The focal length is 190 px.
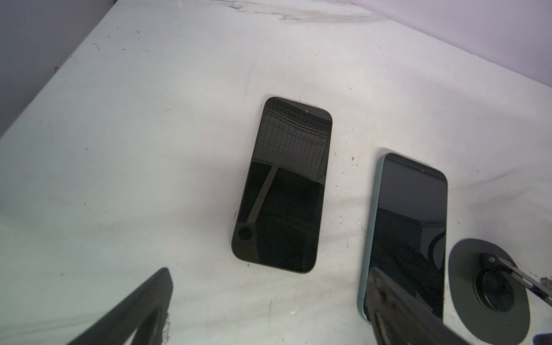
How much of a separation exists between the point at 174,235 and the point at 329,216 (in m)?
0.136

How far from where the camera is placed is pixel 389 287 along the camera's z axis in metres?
0.078

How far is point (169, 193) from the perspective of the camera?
0.167 m

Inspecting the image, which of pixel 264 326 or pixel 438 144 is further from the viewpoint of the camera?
pixel 438 144

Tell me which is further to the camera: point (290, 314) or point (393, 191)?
point (393, 191)

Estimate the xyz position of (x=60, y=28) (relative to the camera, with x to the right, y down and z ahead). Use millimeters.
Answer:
(-238, -150, 220)

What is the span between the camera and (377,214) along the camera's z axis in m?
0.183

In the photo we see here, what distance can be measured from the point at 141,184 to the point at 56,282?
0.082m

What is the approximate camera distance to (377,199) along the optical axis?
0.617 ft

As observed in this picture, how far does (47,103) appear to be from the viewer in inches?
6.88

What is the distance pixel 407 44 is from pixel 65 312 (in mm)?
437

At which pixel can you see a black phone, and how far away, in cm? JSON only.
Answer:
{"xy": [284, 191], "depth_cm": 17.8}

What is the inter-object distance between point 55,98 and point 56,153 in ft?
0.171

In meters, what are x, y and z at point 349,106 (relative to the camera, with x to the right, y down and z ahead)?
(0.090, -0.067, 0.222)

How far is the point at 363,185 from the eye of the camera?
19.7 centimetres

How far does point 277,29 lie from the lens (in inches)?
9.43

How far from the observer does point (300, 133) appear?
196mm

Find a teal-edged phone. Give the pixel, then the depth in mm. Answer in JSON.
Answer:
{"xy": [409, 226], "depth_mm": 184}
